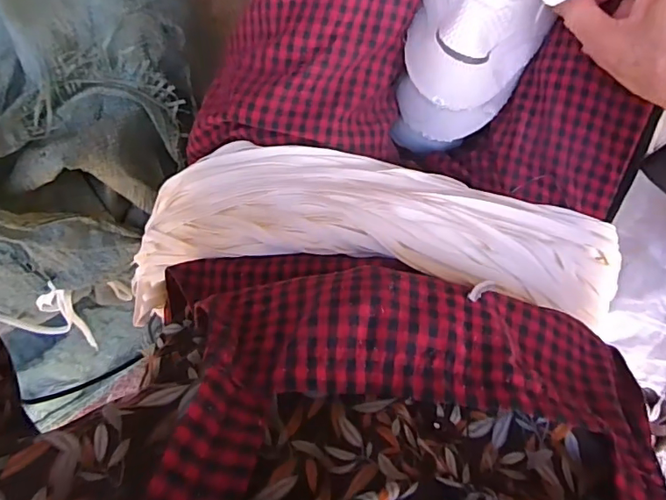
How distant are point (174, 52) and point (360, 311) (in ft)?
1.324

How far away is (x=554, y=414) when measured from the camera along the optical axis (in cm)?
23.1

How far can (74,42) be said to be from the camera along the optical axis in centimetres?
49.3

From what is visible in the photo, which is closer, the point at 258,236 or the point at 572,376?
the point at 572,376

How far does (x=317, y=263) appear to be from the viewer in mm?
343

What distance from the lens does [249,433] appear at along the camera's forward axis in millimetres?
202

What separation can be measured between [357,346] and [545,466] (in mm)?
103

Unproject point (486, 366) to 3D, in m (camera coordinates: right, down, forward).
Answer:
(0.075, 0.056, 0.248)

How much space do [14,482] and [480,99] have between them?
1.215 feet

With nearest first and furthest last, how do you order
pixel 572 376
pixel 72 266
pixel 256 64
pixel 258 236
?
pixel 572 376
pixel 258 236
pixel 256 64
pixel 72 266

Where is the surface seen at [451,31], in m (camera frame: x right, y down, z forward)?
(0.084, -0.155, 0.362)

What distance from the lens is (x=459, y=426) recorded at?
23.8 cm

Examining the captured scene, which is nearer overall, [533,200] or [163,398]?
[163,398]

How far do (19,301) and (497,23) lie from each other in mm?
600

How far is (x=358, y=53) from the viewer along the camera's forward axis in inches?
14.82

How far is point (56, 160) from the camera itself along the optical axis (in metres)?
0.436

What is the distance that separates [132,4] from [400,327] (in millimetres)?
432

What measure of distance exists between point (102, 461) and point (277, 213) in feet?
0.675

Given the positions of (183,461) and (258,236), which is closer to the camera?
(183,461)

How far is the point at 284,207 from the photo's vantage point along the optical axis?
35.7 centimetres

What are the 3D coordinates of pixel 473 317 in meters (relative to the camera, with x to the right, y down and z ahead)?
(0.073, 0.035, 0.265)

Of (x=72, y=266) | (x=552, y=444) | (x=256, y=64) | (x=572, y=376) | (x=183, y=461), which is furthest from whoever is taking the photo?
(x=72, y=266)

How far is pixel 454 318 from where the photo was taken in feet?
0.848
